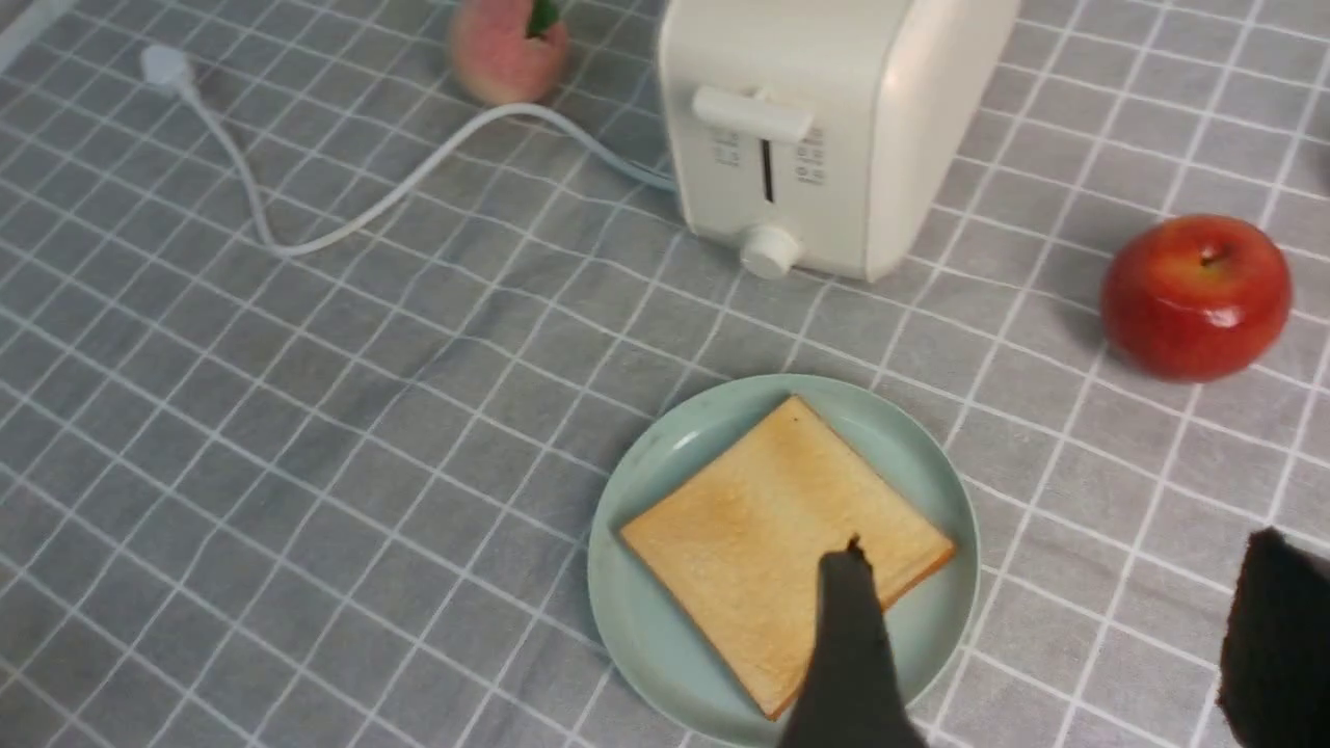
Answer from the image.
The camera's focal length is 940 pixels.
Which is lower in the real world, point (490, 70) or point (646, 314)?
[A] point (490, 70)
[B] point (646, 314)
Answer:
B
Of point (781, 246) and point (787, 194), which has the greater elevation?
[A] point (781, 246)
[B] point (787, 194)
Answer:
B
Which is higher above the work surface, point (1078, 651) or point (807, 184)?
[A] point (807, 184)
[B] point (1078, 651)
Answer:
A
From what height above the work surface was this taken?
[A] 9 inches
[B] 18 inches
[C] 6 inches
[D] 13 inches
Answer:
B
